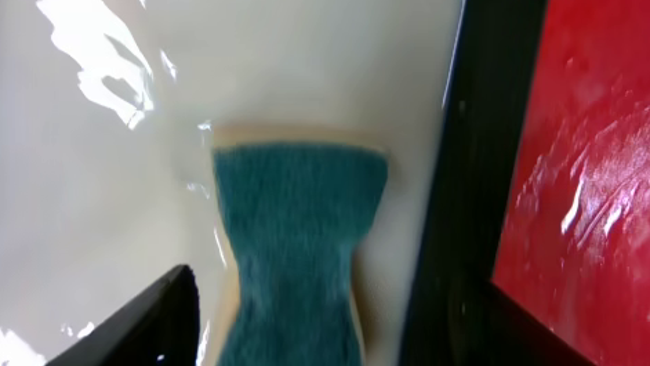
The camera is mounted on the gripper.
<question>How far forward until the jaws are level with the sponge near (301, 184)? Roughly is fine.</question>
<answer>Around 4 centimetres.</answer>
